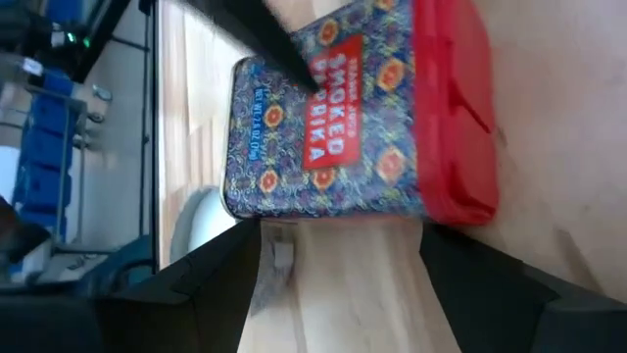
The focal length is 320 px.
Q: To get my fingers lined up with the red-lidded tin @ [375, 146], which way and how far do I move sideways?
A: right by 0.4 centimetres
